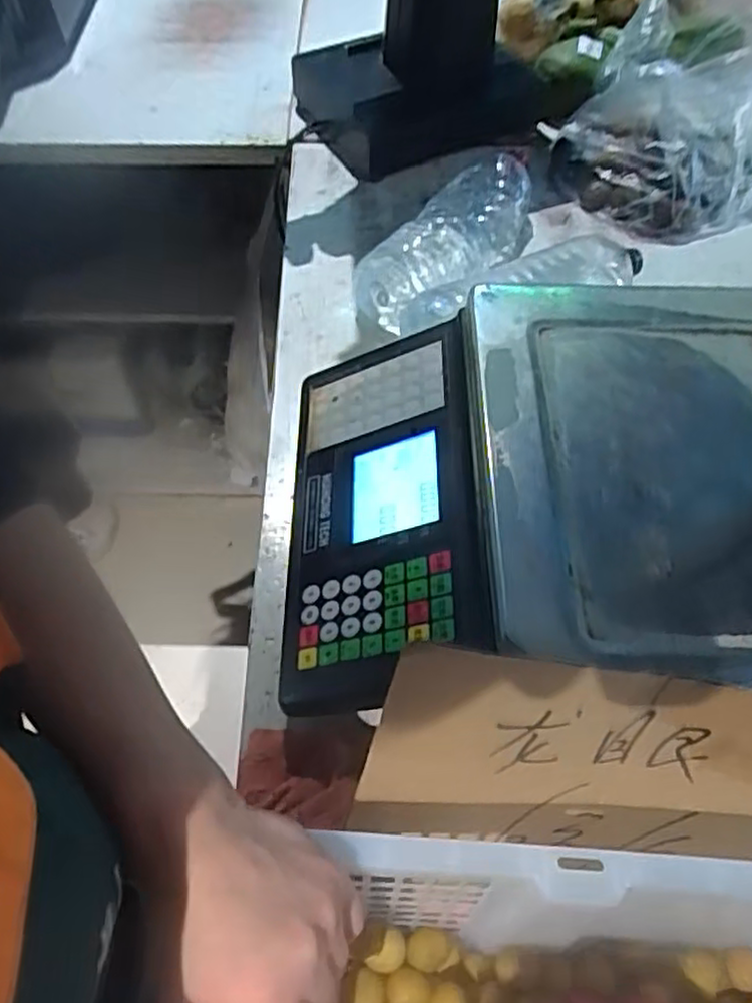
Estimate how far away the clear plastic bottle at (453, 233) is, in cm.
70.7
